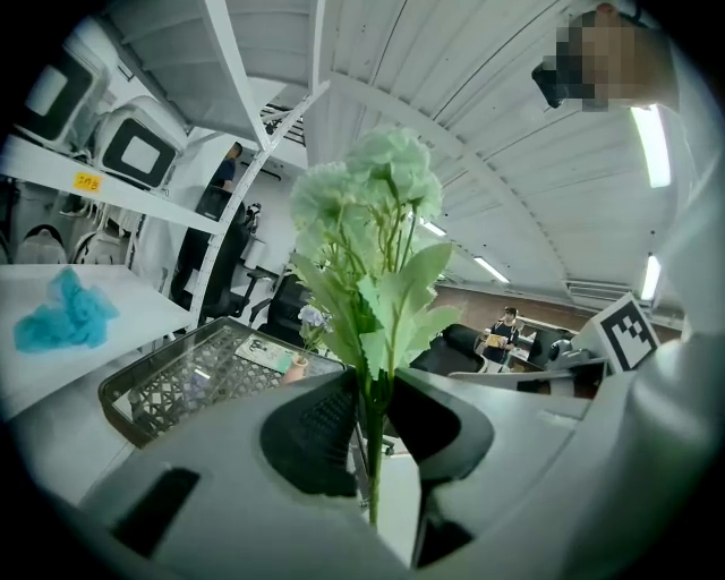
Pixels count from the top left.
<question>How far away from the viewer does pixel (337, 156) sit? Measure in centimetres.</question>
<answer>255 centimeters</answer>
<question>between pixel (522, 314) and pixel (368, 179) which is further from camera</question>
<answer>pixel (522, 314)</answer>
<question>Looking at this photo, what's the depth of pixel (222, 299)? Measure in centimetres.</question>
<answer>93 centimeters</answer>
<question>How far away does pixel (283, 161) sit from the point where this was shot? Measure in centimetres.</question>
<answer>283 centimeters</answer>
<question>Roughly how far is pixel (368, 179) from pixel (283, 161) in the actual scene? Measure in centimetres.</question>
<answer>408 centimeters</answer>
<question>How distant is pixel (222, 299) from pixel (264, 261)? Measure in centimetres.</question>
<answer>315 centimeters</answer>
